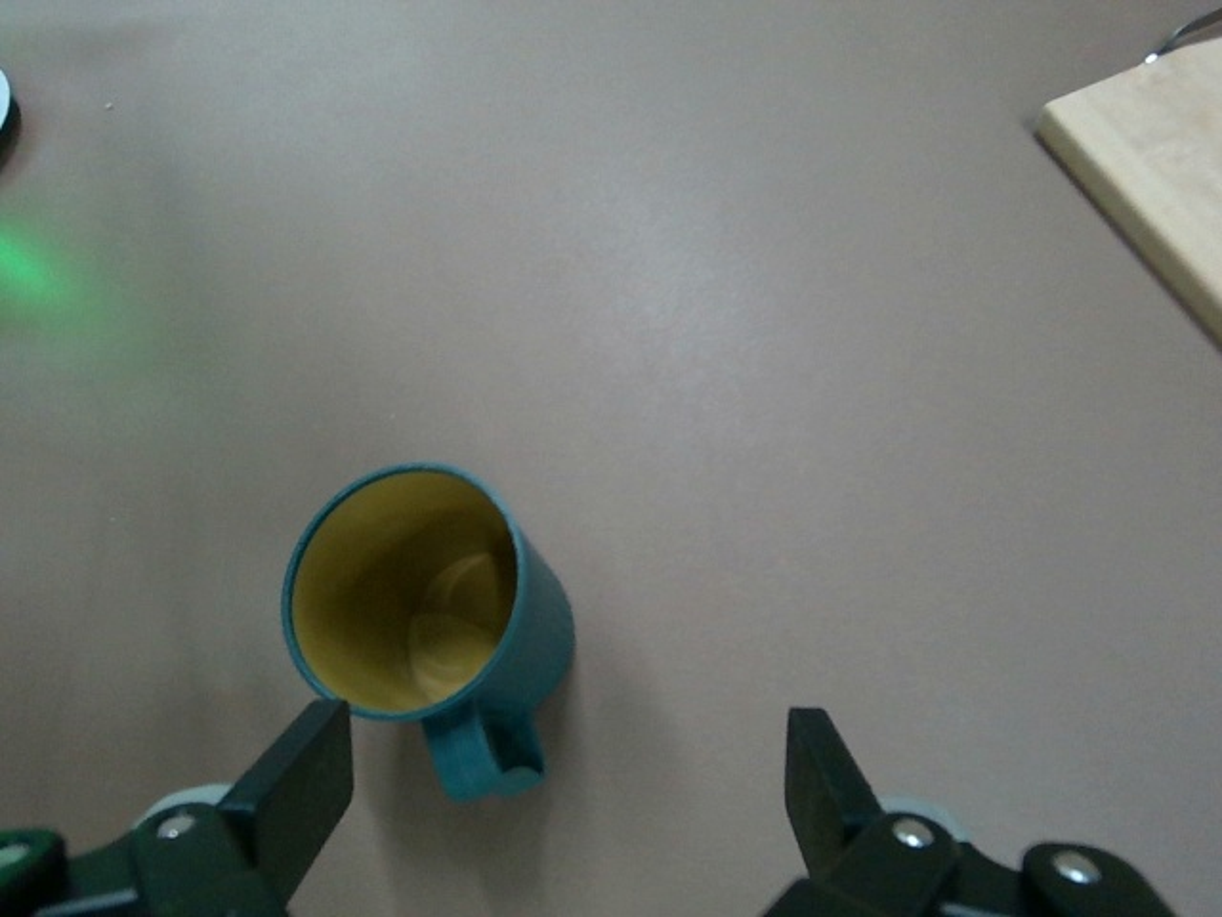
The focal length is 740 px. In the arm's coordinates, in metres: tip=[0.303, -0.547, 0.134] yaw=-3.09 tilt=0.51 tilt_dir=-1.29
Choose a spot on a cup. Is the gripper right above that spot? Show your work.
Cup: pixel (428, 593)
Where the gripper would land: (640, 762)
Offset right in the image ≈ -0.092 m
Offset up in the image ≈ 0.073 m
Image right, in the arm's axes = (cos(yaw), sin(yaw)) = (cos(-3.09), sin(-3.09)) = (-0.999, -0.052)
Image up, in the arm's axes = (-sin(yaw), cos(yaw)) = (0.052, -0.999)
Move = offset right * image right + offset up * image up = -0.092 * (-0.999, -0.052) + 0.073 * (0.052, -0.999) = (0.096, -0.068) m
New position = tip + move = (0.303, -0.547) + (0.096, -0.068) = (0.399, -0.615) m
Length of the move = sqrt(0.096^2 + (-0.068)^2) = 0.118 m
Lined up (within 0.02 m)? 0.118 >= 0.02, so no
